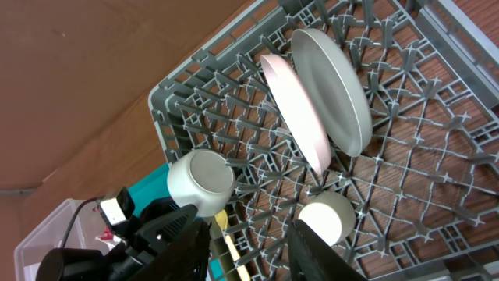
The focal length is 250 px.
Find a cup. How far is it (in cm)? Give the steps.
Pixel: (201, 179)
Edges: (171, 165), (230, 196)
Span in the image = √((230 - 171)² + (196 - 165)²) = 67 px
Real span ≈ 10.9 cm
Distance = focal length · real span / span in the image = 250 · 10.9 / 67 = 40.7 cm
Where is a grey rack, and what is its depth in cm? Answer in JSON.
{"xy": [215, 110], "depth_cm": 54.6}
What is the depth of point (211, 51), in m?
0.509
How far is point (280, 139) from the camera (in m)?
0.481
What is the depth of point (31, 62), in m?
0.491
